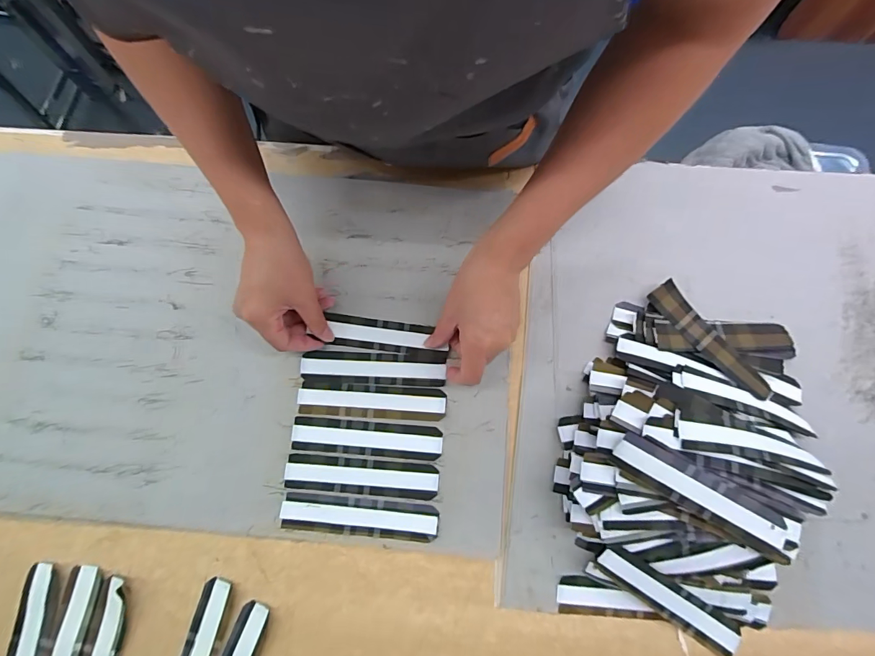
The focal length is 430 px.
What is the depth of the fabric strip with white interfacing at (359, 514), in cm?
39.2
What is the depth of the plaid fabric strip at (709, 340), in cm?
42.8
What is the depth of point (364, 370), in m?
0.421
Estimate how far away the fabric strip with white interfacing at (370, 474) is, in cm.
40.2
